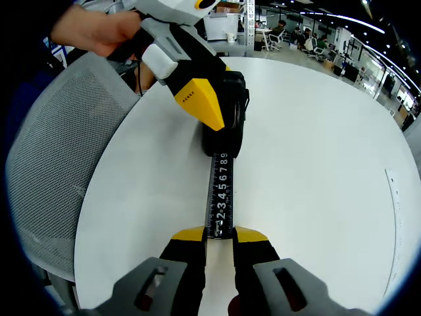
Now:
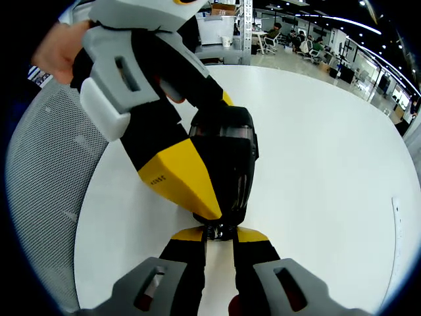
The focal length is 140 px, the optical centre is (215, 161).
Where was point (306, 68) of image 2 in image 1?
[310, 64]
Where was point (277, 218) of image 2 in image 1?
[273, 158]
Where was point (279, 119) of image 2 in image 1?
[274, 95]
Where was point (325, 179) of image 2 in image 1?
[313, 137]
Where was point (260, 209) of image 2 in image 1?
[258, 150]
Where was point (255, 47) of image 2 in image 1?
[260, 44]
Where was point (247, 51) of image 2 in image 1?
[250, 46]
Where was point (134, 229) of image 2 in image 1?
[152, 170]
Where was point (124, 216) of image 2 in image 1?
[144, 162]
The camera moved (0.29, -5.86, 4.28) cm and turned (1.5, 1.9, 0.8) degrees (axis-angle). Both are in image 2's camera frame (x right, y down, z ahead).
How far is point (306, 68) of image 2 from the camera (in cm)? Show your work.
Same point in image 1: (310, 64)
Lens distortion: too large to triangulate
Estimated depth ≈ 250.0 cm
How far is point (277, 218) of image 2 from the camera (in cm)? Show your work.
Same point in image 1: (273, 158)
Lens distortion: too large to triangulate
Estimated depth ≈ 12.4 cm
